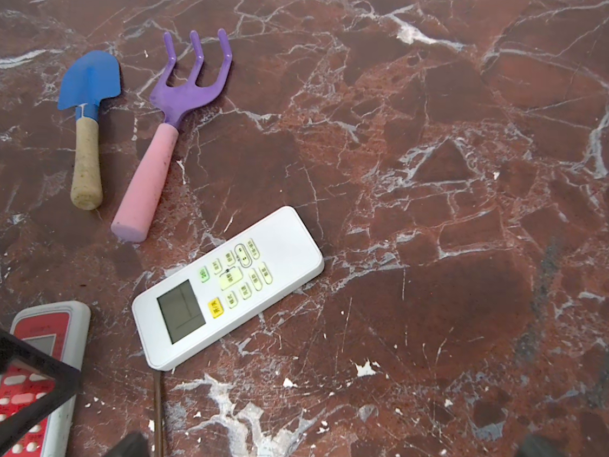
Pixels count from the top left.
Input: If crop_x is updated from the white remote control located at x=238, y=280's center x to the blue shovel's center x, does the crop move toward the left or right?
Output: left
Input: From the camera's angle, does the white remote control head right if it's pushed at the blue shovel?
Output: no
Input: If the picture were flipped upside down, would the blue shovel be above the white remote control?
Output: no
Input: Which of the white remote control or the blue shovel sits with a smaller gap to the image's lower border?
Output: the white remote control
